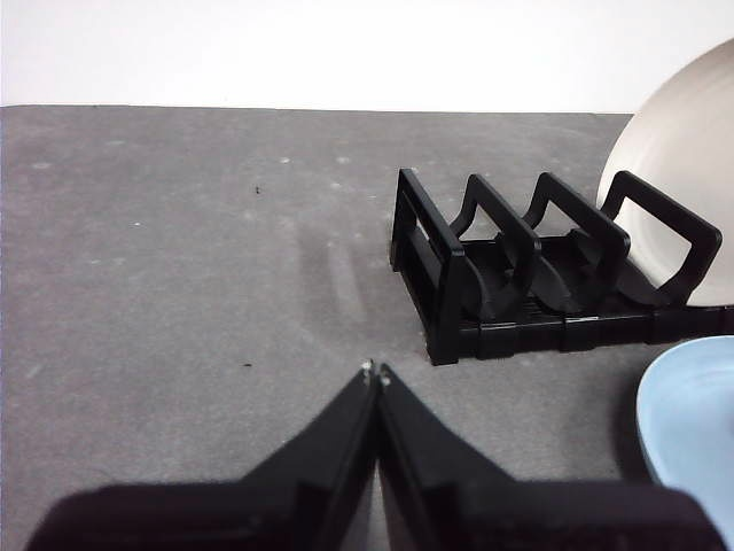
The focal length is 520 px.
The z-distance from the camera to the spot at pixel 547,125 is 74.4 cm.
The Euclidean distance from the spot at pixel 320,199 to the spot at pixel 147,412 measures 27.3 cm.
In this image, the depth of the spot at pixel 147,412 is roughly 26.6 cm.
